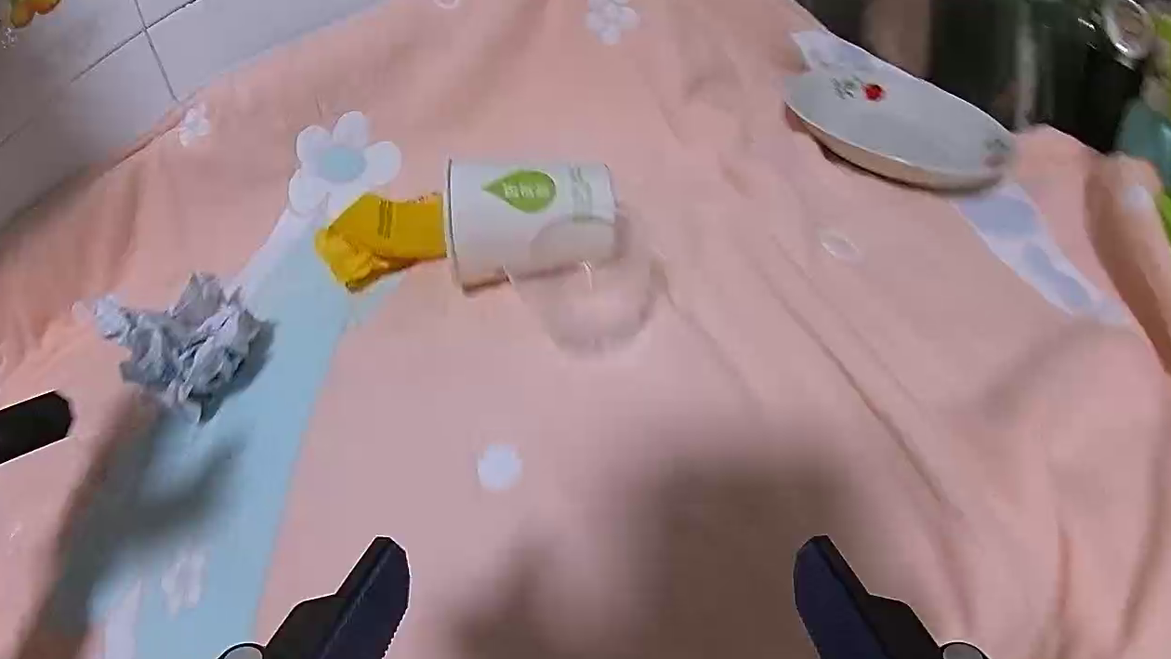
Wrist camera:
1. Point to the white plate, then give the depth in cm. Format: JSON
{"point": [897, 133], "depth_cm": 36.5}
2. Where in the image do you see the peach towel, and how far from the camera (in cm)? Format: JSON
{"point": [785, 356], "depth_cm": 23.8}
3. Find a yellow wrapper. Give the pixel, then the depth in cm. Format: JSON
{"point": [381, 240], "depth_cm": 30.5}
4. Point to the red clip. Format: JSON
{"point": null}
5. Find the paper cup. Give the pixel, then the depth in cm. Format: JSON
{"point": [530, 217], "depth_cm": 26.3}
